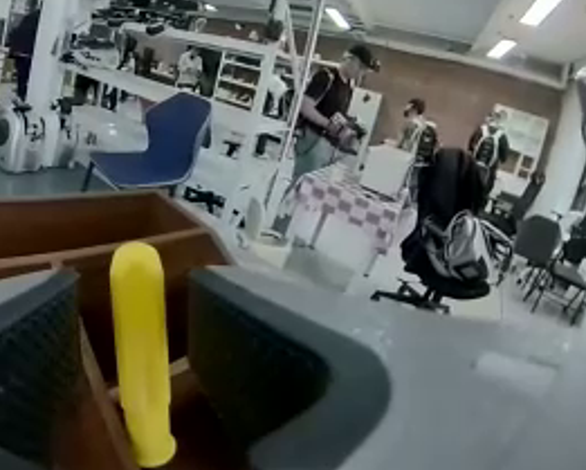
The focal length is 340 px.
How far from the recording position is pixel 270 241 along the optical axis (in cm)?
217.9

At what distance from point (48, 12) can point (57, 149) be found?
131.8 cm

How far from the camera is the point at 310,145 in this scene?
259.2cm

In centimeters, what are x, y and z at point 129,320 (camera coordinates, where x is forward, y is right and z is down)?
(11.3, -5.2, 3.2)

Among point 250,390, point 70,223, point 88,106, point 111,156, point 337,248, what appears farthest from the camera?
point 337,248

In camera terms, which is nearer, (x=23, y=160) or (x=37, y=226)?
(x=37, y=226)

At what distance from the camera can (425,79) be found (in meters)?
5.722

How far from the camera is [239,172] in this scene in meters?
1.796

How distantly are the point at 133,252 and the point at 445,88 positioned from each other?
21.587 ft

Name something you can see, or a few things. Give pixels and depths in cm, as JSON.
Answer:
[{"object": "yellow screwdriver", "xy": [138, 313], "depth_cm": 11.4}]

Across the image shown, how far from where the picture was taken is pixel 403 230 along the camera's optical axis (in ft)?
8.906

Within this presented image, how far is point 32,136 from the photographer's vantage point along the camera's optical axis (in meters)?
1.647

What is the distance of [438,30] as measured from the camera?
5.358 metres

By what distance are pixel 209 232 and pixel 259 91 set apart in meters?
1.599

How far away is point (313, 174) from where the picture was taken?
238.3 cm

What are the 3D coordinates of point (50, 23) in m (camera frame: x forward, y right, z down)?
(1.896, -1.897, -1.658)

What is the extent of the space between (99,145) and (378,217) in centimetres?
193.6

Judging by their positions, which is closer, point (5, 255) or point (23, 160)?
point (5, 255)
